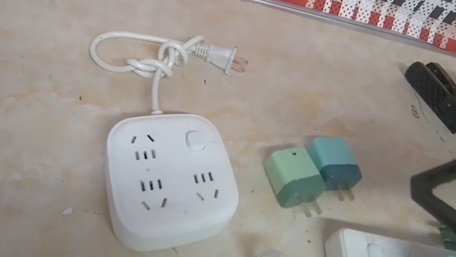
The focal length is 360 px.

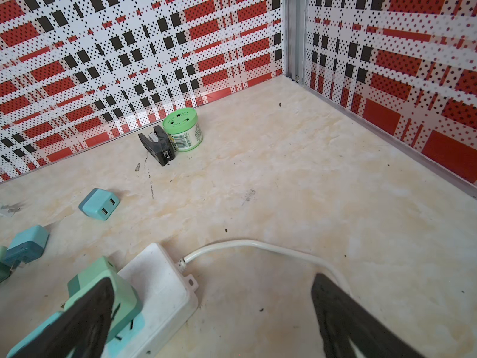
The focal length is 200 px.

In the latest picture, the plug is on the left.
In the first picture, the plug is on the right.
